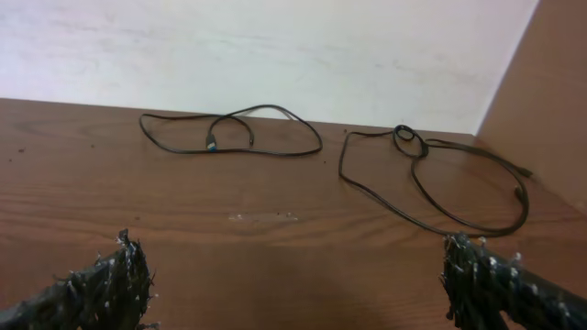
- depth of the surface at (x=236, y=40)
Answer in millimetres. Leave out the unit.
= 533
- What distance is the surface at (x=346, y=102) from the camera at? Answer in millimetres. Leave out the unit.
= 616
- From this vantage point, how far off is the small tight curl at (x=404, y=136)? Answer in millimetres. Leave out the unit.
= 618
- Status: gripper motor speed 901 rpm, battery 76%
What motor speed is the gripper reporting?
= The gripper motor speed is 901 rpm.
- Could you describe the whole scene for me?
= A brown surface with a wood-like grain stretches across the view, mostly bare in the middle. Toward the back, dark cables lie in loose curves, one on the left and one on the right. A plain pale wall rises behind them, and rough, dark gripper parts poke in at both lower corners.
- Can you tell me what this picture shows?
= It shows dark cables lying loosely on a brown wood-grain surface, with a pale wall behind and dark, jagged gripper parts at the bottom corners.
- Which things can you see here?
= I can see dark cables, a brown wood-grain surface, a pale wall, a brown panel-like surface on the right and dark gripper parts.
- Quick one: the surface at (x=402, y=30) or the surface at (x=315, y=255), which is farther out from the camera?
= surface at (x=402, y=30)
